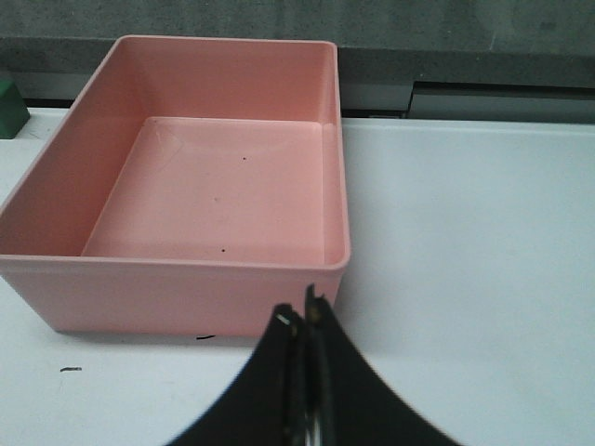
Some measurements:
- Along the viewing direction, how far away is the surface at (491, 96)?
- 57.0 cm.
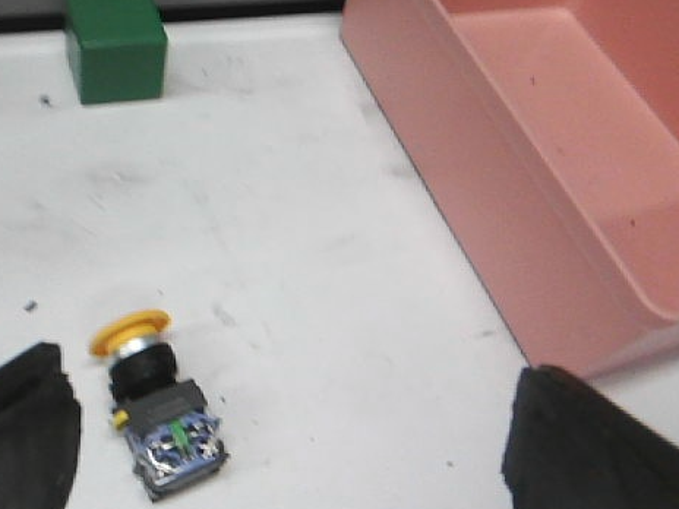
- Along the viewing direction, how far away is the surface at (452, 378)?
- 38.0 cm.
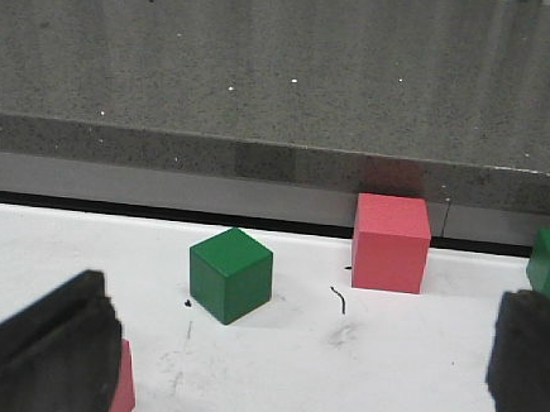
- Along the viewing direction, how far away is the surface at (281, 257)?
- 56.4 cm.
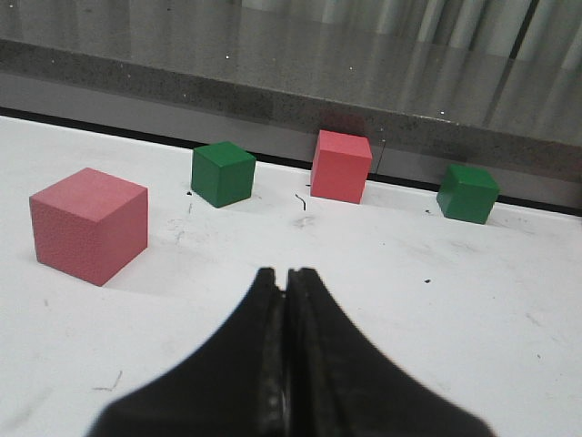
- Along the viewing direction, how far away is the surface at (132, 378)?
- 27.8 cm.
